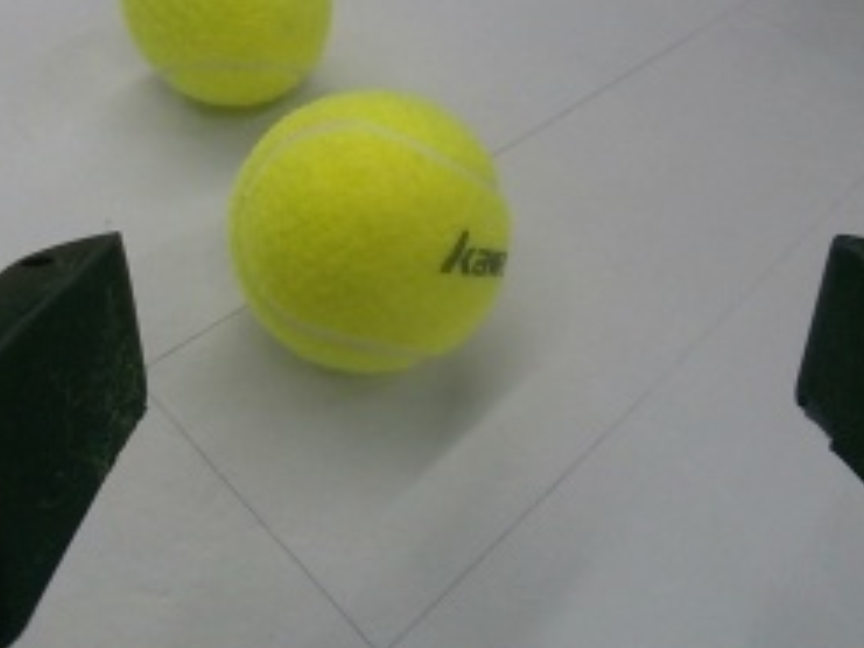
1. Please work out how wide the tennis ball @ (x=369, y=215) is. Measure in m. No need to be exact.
Probably around 0.06 meters.
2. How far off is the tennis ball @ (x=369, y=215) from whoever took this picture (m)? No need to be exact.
Close to 0.15 meters.
